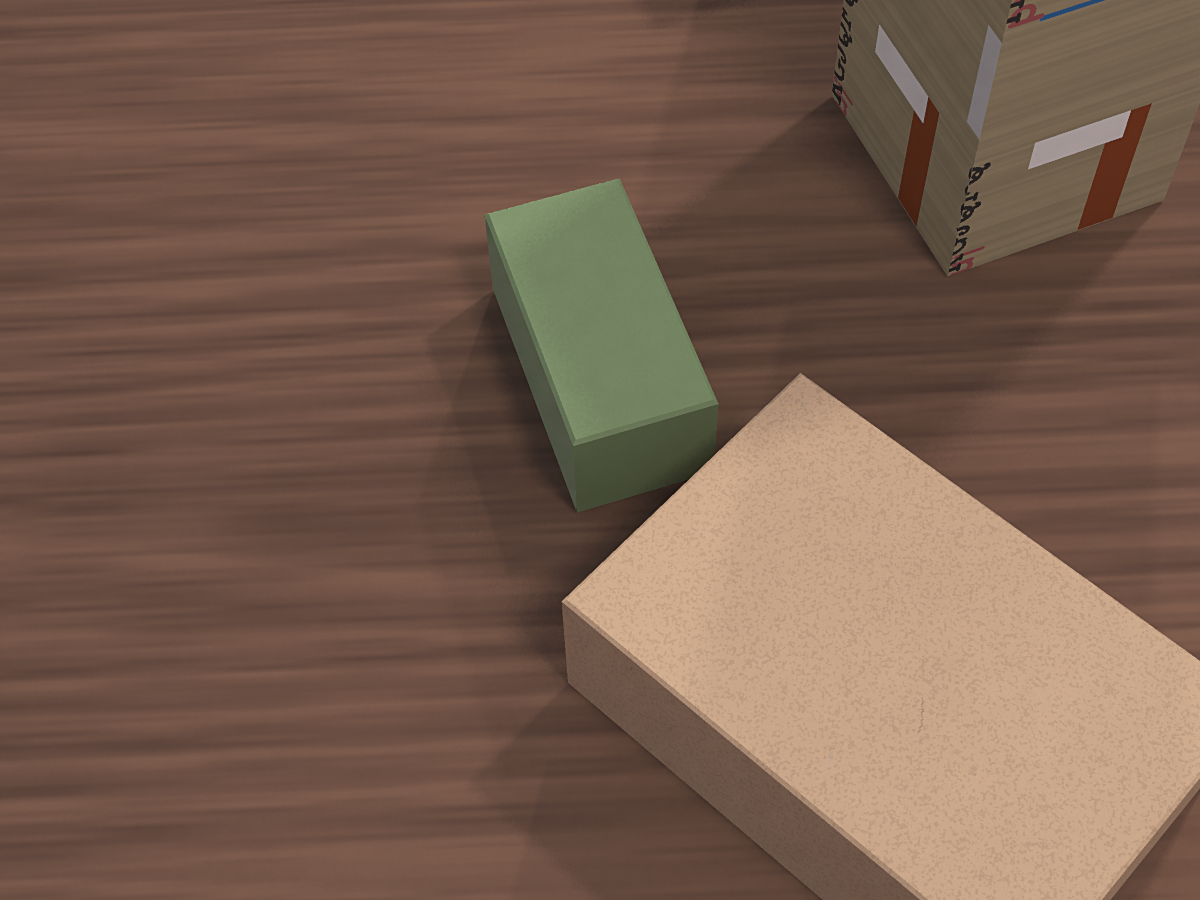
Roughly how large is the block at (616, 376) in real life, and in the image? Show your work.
Actual size ≈ 7.8 cm
Edges: (549, 197), (658, 487)
Size in the image = sqrt((658 - 549)^2 + (487 - 197)^2) = 310 px
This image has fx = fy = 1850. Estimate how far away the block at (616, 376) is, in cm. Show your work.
Distance = focal length * actual size / size in the image = 1850 * 7.8 / 310 = 46.5 cm
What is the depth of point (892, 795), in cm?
37.2
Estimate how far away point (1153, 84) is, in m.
0.46
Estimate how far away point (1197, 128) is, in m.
0.52
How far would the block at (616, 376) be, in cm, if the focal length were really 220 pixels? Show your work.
Distance = focal length * actual size / size in the image = 220 * 7.8 / 310 = 5.5 cm
